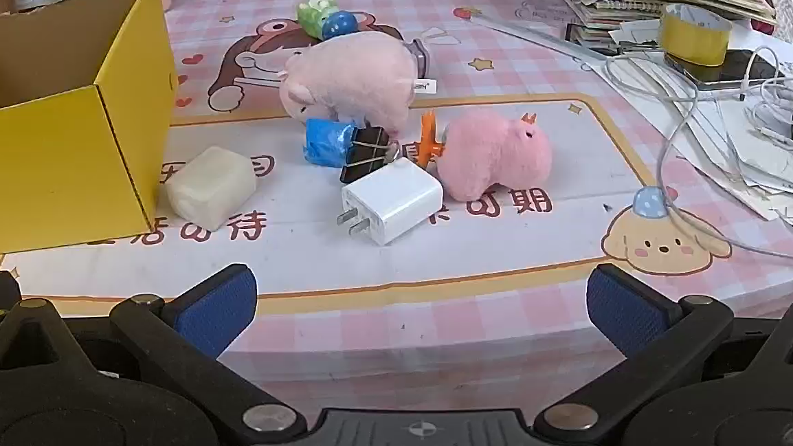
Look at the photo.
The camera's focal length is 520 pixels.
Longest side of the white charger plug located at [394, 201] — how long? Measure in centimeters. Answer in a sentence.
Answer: Judging from the image, the white charger plug located at [394, 201] is about 6.6 centimeters long.
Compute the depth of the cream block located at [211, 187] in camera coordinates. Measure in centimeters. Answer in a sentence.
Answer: The distance between the lens and the cream block located at [211, 187] is 32.5 centimeters.
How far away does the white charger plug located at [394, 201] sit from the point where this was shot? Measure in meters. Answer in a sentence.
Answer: The white charger plug located at [394, 201] appears at a camera distance of 0.323 meters.
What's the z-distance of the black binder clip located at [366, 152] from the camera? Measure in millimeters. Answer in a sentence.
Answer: The black binder clip located at [366, 152] is at a depth of 369 millimeters.
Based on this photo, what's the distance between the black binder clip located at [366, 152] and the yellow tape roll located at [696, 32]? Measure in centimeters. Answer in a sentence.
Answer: In the real scene, the black binder clip located at [366, 152] and the yellow tape roll located at [696, 32] are separated by 39.3 centimeters, point to point.
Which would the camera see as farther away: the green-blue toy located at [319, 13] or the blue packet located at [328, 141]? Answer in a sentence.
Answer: As for the green-blue toy located at [319, 13] and the blue packet located at [328, 141], the farther away is the green-blue toy.
